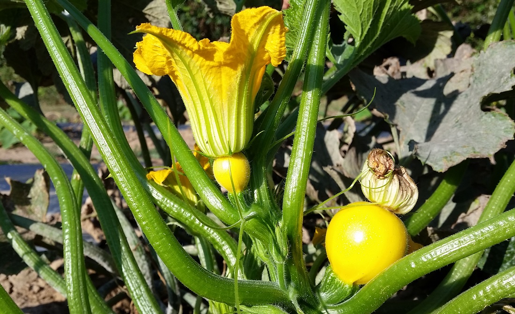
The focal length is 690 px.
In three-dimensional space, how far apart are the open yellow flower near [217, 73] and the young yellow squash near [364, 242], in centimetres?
Close to 19.0 cm.

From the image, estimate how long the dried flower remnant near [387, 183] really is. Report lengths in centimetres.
About 6.2 cm, I think.

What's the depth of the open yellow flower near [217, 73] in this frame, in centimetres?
That's 55.7 cm.

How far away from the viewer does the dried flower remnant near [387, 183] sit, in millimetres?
It's about 621 mm away.

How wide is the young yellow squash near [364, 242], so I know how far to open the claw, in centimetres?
Something like 7.2 cm.

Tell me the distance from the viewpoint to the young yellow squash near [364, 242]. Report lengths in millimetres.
590 mm from the camera.

